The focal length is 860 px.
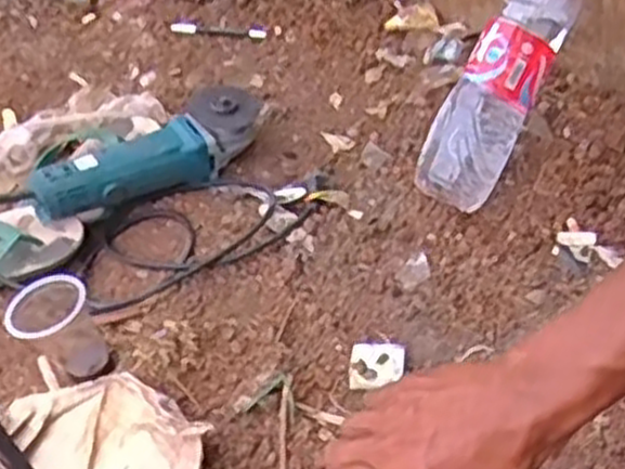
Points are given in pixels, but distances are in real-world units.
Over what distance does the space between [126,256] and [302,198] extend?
20.0 cm

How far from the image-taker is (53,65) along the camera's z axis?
4.290 ft

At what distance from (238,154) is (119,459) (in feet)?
1.37

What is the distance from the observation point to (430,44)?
1138mm

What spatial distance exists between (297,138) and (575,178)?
33.9 centimetres

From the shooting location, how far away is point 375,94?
1106 millimetres

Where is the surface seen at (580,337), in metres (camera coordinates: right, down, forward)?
(0.134, 0.051, 0.418)

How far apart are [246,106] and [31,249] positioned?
0.28m

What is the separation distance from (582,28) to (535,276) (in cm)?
31.6

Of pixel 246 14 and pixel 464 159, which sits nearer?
pixel 464 159

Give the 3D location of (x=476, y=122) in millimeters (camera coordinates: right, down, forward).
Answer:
(171, -116, 902)

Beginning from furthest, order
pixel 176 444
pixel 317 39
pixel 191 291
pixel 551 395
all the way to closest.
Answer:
pixel 317 39
pixel 191 291
pixel 176 444
pixel 551 395

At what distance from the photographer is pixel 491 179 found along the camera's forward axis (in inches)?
35.69

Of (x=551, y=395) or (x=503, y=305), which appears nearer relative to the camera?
(x=551, y=395)

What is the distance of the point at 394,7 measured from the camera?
1.21 metres

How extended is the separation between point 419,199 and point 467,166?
2.63 inches

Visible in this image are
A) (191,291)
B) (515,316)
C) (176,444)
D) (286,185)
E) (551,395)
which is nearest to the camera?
(551,395)

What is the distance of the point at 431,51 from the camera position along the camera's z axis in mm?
1133

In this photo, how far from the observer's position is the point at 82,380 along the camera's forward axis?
0.82m

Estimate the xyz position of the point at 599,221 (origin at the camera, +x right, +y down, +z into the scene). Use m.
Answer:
(0.298, -0.015, 0.876)

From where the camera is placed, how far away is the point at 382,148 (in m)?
1.03

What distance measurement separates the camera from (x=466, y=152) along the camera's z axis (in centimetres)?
91.1

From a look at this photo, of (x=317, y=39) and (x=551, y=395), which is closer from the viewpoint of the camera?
(x=551, y=395)
